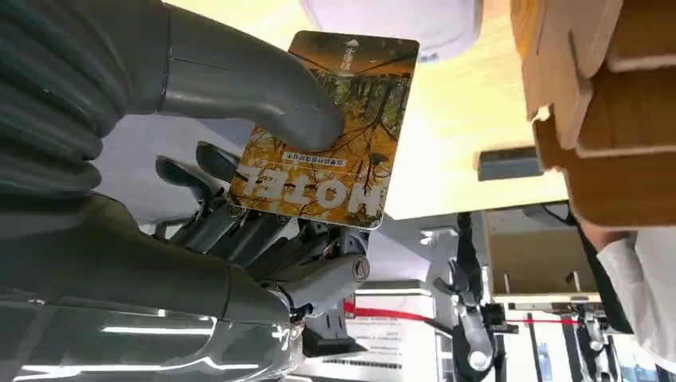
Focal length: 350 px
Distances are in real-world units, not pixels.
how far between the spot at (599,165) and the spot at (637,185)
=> roughly 0.014 metres
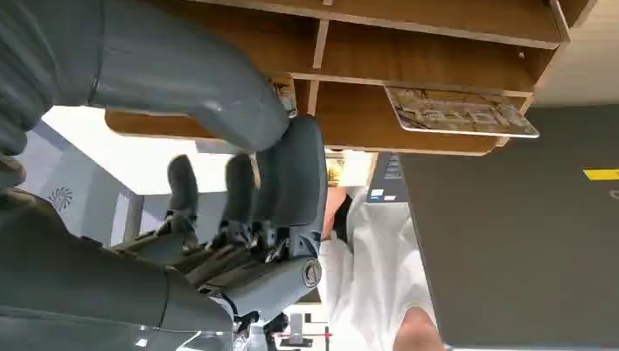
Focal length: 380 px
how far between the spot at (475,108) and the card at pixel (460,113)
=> roughly 0.011 metres
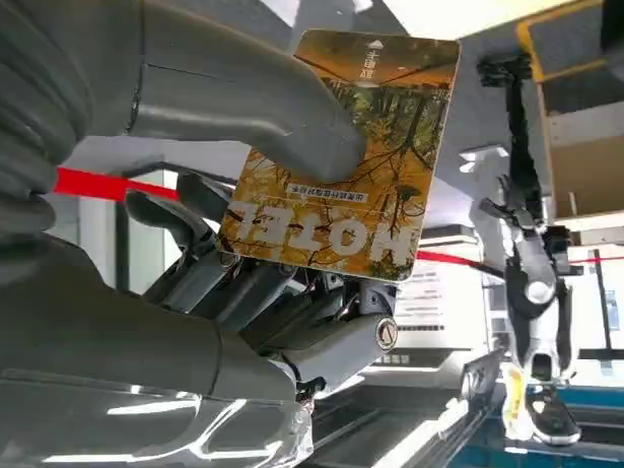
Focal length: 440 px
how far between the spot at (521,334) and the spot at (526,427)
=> roughly 0.426 metres
